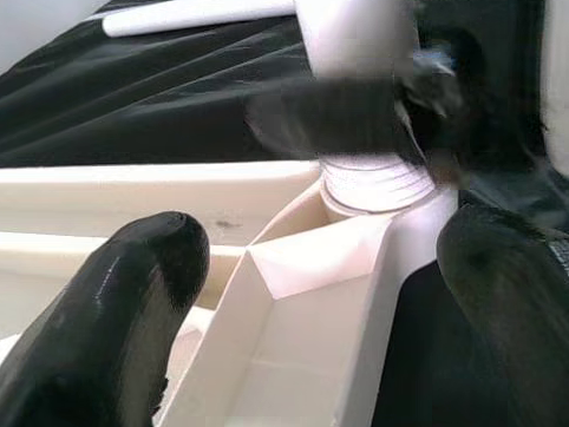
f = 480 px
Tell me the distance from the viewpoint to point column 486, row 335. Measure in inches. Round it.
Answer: About 3 in.
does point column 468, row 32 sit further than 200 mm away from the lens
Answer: No.
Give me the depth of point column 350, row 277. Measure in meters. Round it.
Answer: About 0.18 m.
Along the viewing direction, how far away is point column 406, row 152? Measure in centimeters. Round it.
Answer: About 13 cm.
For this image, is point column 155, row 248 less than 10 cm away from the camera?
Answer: Yes.
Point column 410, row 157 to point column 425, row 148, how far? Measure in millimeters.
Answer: About 6 mm.
